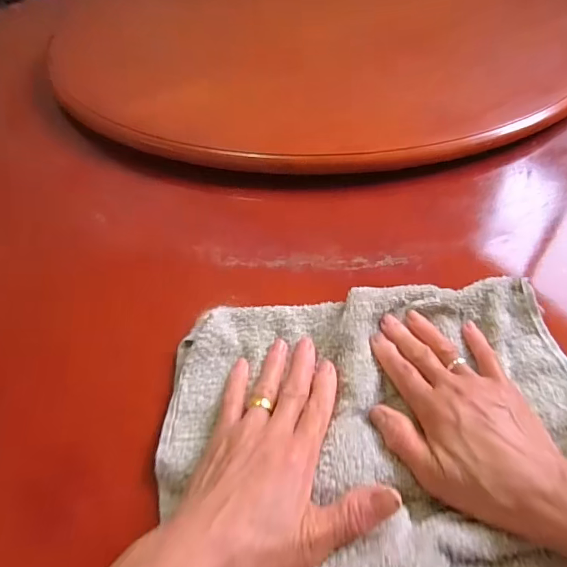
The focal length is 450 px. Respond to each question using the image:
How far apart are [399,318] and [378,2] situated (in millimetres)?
770

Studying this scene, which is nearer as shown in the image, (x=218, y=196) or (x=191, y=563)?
(x=191, y=563)

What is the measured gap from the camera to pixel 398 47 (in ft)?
2.148

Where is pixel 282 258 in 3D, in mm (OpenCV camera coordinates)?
(0, -26, 456)

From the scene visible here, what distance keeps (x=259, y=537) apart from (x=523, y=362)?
22.8cm

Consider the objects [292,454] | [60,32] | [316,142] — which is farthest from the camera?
[60,32]

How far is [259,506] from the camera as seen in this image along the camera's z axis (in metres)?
0.274

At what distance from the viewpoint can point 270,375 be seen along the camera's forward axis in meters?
0.363

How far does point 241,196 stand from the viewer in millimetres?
584

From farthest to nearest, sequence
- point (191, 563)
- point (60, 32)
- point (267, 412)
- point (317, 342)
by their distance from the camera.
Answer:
point (60, 32) > point (317, 342) > point (267, 412) > point (191, 563)

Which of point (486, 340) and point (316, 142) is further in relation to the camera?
point (316, 142)

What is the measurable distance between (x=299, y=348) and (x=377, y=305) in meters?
0.075

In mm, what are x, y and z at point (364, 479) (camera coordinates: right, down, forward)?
(53, 124, 298)

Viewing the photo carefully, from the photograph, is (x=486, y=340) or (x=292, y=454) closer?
(x=292, y=454)

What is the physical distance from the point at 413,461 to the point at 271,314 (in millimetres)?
163

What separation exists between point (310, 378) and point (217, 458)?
0.296 ft

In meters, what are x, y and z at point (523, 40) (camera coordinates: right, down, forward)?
(0.395, -0.400, 0.664)

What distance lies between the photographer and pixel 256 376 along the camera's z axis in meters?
0.369

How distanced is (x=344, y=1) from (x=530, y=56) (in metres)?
0.420

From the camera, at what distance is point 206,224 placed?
1.751ft

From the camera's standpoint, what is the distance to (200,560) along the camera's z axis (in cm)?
25.1

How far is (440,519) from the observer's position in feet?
0.915

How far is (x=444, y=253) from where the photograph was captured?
0.430 meters
